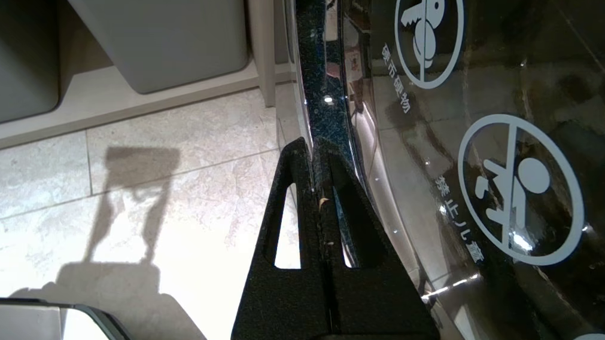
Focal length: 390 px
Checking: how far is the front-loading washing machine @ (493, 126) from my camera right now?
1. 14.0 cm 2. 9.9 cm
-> 1.
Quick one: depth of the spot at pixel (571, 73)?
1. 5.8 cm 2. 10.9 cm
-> 2.
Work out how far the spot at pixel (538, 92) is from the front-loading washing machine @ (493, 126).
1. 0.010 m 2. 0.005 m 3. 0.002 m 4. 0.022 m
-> 4.
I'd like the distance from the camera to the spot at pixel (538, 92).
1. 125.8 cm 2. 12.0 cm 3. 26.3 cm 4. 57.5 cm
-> 2.
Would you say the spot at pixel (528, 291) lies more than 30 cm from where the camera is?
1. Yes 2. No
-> 2.
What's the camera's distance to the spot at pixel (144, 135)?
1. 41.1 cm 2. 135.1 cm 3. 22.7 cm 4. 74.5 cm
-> 4.
